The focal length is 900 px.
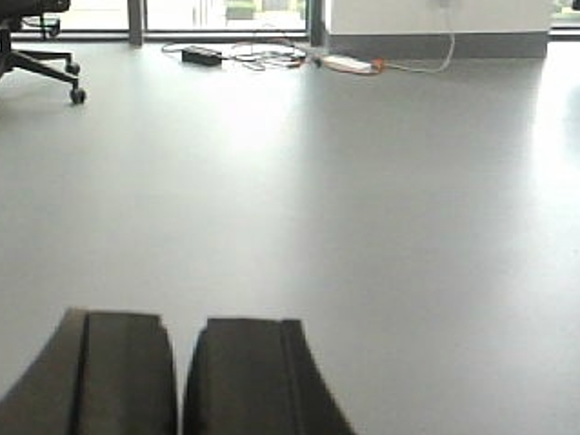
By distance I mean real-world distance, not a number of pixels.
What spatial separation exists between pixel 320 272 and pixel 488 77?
1.739 m

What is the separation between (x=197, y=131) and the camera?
9.981 feet

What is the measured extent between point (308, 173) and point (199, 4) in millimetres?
1623

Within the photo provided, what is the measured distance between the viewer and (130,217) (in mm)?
2423

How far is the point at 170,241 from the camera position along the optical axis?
2303 mm

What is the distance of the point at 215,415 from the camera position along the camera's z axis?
9.5cm

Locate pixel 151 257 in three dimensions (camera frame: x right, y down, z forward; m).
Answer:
(-0.341, 0.101, 2.217)

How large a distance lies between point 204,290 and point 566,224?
3.214ft

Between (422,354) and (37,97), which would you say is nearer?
(422,354)

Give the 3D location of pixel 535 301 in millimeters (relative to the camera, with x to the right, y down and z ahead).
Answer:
(529, 181, 2095)

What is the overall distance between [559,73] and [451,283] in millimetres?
1776

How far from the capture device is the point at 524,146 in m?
2.948

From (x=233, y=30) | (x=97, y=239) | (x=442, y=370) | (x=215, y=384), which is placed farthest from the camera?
(x=233, y=30)

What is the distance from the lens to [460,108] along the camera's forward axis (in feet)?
10.771

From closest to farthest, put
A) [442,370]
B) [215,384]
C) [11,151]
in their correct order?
[215,384] → [442,370] → [11,151]

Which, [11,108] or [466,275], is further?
[11,108]

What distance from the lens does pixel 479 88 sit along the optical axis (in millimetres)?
3510

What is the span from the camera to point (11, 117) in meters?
3.167

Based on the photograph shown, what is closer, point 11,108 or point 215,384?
point 215,384

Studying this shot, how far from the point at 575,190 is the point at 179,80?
1.602 metres

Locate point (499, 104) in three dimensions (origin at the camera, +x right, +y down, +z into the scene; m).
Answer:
(0.729, -0.402, 3.327)

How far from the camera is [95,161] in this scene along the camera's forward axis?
2.799 meters

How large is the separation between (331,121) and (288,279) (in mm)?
1126
